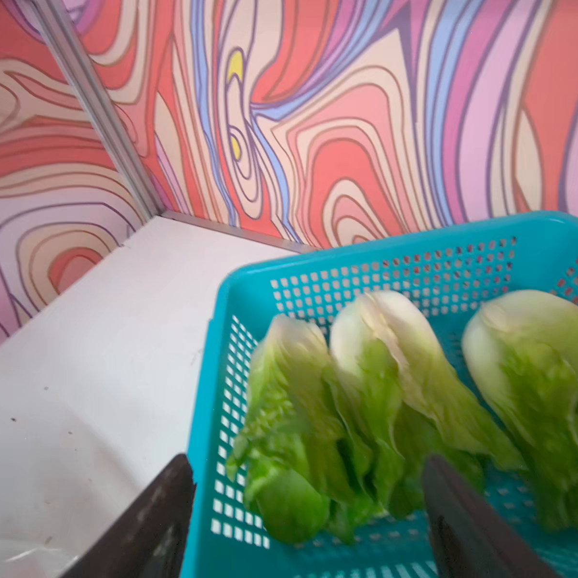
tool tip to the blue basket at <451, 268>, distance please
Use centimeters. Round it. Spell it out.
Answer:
thirty centimetres
